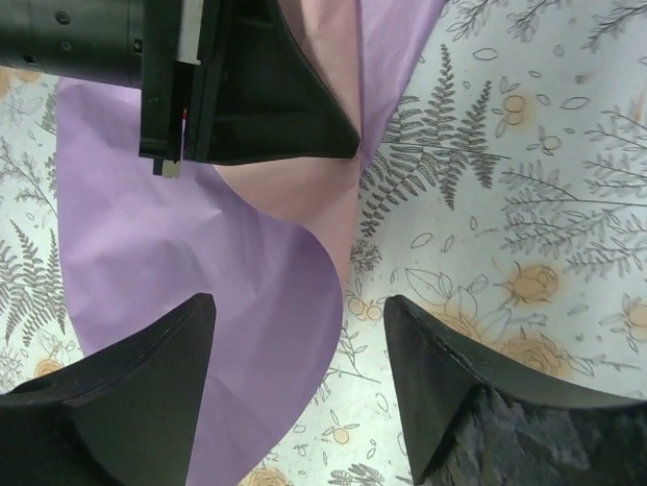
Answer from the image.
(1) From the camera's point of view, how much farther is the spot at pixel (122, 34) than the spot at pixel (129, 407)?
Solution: 7.2 cm
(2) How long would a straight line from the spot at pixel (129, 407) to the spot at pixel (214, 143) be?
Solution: 13.4 cm
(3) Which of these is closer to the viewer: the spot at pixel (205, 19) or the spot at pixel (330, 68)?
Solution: The spot at pixel (205, 19)
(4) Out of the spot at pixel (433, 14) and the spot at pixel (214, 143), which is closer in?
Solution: The spot at pixel (214, 143)
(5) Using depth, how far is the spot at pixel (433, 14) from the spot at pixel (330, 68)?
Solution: 5.5 cm
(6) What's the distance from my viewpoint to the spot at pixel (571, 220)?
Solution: 20.9 cm
